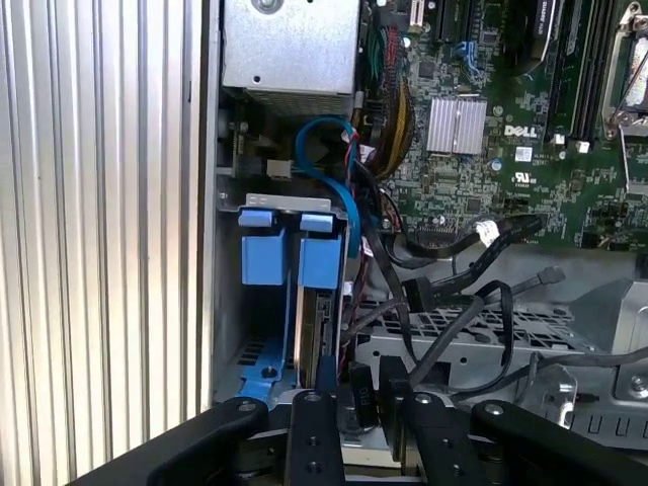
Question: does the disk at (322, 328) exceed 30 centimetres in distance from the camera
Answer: No.

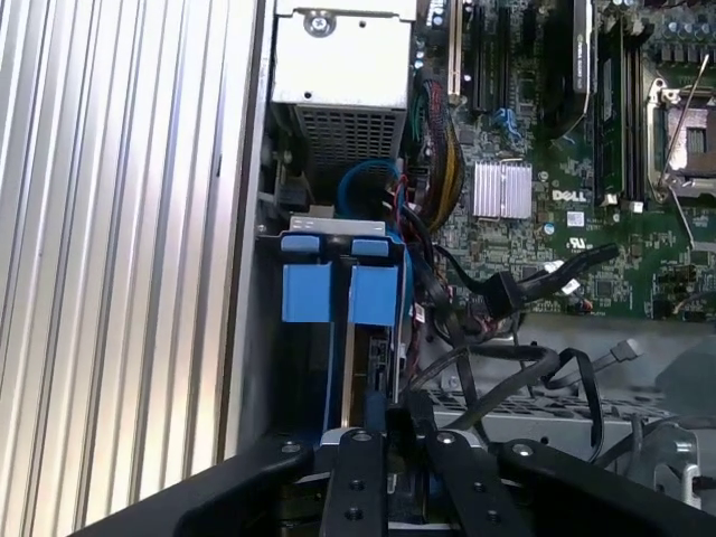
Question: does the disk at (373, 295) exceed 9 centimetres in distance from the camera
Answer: Yes.

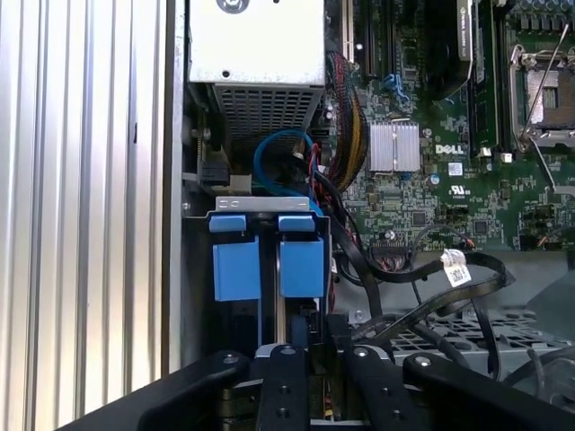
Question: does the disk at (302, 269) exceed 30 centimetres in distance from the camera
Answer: No.

